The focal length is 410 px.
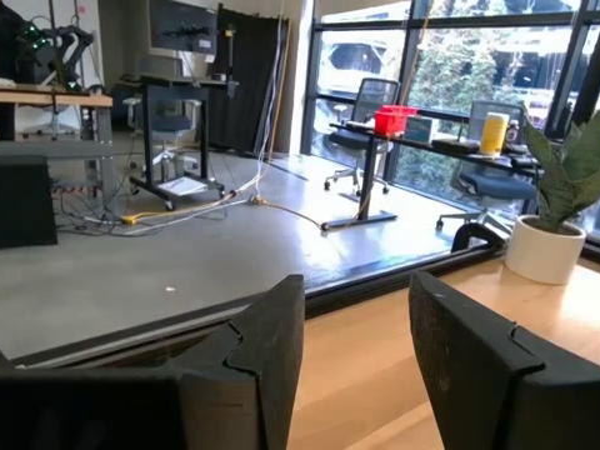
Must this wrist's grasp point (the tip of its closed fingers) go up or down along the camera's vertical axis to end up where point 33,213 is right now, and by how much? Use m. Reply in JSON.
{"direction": "up", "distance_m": 0.086}

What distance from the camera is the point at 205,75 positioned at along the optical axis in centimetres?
316.7

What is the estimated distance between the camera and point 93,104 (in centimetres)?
241.2

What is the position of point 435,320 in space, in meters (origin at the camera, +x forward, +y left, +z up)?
(0.084, -0.029, -0.020)

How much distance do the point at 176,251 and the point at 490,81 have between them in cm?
287.0

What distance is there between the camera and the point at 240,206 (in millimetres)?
3305

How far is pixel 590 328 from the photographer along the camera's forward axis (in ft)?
1.52

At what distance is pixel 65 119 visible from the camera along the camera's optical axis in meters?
2.82

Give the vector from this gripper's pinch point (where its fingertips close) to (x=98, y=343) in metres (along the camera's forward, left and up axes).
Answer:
(0.227, 0.180, -0.077)

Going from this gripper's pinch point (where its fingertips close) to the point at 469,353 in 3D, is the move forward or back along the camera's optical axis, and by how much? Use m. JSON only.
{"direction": "back", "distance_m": 0.039}

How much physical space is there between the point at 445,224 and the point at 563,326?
2982 millimetres

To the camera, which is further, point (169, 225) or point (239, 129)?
point (239, 129)

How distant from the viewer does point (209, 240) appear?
2630 millimetres

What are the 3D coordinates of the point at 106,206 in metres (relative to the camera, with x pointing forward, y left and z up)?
(2.792, 1.309, 0.122)

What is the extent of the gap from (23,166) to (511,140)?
270.7 cm

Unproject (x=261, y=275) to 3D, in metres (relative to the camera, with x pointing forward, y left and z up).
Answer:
(2.256, 0.209, -0.282)

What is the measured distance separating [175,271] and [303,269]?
71.1cm

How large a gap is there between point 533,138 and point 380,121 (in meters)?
2.02

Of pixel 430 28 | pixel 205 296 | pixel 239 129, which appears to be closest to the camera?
pixel 205 296

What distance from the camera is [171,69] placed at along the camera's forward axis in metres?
3.09

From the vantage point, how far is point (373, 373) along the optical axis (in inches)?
14.20

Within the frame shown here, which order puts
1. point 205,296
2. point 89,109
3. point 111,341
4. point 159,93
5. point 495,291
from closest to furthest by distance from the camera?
point 111,341
point 495,291
point 205,296
point 89,109
point 159,93

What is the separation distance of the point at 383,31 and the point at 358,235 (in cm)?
227.4

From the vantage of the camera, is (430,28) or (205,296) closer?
(205,296)

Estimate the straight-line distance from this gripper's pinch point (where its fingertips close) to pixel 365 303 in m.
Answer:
0.37

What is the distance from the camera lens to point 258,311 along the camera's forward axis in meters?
0.08

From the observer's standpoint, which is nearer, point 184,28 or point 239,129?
point 184,28
